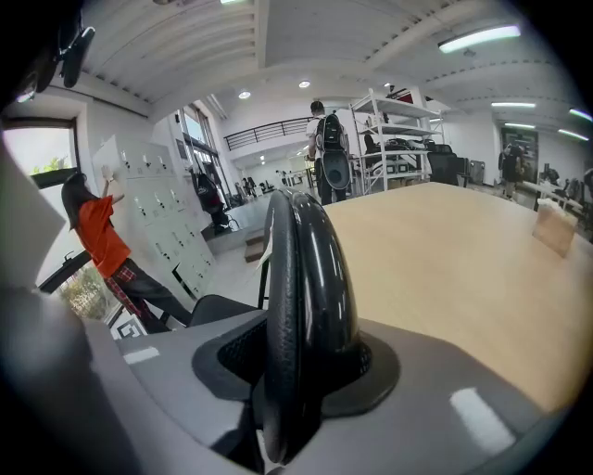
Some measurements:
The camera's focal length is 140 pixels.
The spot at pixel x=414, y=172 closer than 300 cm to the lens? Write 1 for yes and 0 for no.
1
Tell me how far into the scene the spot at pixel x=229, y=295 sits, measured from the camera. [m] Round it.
1.33
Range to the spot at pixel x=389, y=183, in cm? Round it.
187
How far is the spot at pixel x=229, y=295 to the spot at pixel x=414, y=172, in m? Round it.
3.26
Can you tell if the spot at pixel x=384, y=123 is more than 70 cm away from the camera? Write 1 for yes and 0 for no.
1
